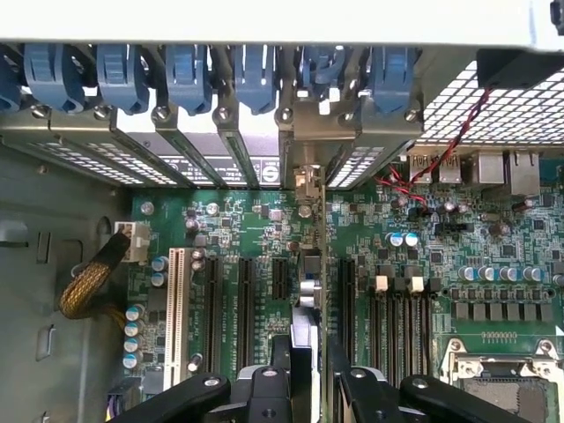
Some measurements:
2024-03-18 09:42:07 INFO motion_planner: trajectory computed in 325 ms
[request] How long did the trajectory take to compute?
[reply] The trajectory took 325 ms to compute.
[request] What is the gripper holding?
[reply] It appears to be holding a thin upright card over the green circuit board.
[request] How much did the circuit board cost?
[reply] I can't tell its price from a photo.
[request] What distance separates the point at column 319, row 139 from the camera in inches? No need to be exact. Say it as you would aloud.
[reply] five inches
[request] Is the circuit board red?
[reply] No, it's green.
[request] What is the distance between the camera and the CPU socket located at column 501, row 379 in inches? No need to be exact. Say it as you would aloud.
[reply] eight inches
